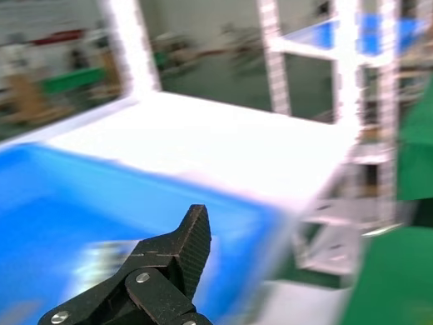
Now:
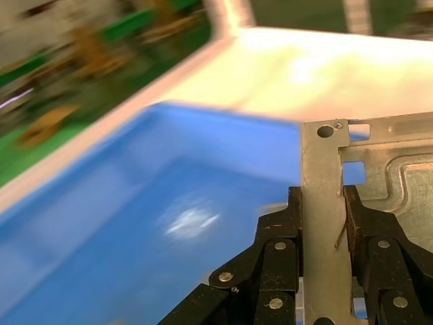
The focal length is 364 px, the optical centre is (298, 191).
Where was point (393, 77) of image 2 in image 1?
[274, 150]
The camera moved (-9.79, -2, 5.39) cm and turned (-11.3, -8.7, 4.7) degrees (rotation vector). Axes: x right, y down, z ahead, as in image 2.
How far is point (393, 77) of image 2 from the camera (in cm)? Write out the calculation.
Same point in image 1: (274, 150)
Lens distortion: small
Corrected for the turn = (274, 150) rotated by (11.3, 8.7, -4.7) degrees = (323, 74)
Parallax in x = 323 - 393 = -70 px
Pixels from centre = 323 - 298 = 25 px
Depth = (focal length * move right - pixels from centre * move ahead) / parallax = (364 * (-9.79) - 25 * 5.39) / (-70) = (-3563.56 - 134.75) / (-70) = -3698.31 / (-70) = 52.8 cm
